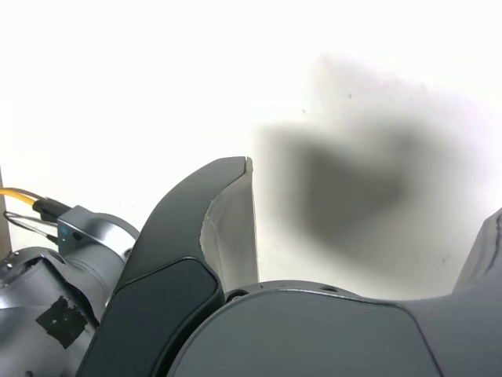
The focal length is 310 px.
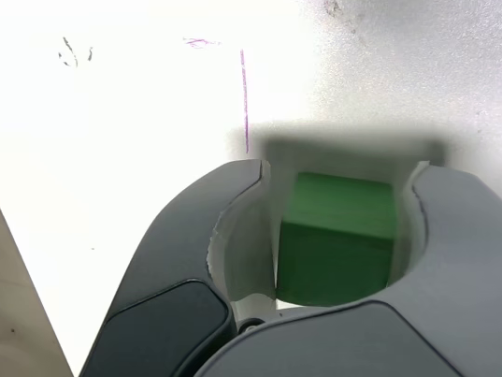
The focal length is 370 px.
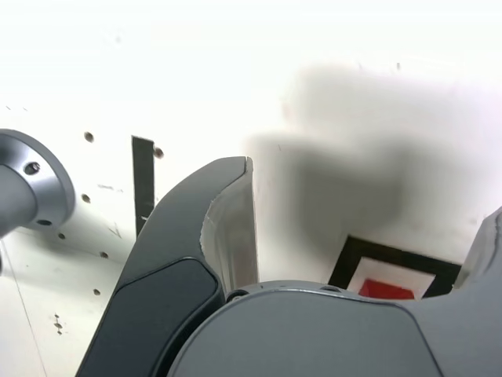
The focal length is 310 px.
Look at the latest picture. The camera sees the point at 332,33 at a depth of 187 millimeters.
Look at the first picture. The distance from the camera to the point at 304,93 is 222 millimeters.
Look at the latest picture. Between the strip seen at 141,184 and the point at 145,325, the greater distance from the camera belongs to the strip seen at 141,184.
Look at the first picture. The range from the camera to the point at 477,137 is 203 millimeters.
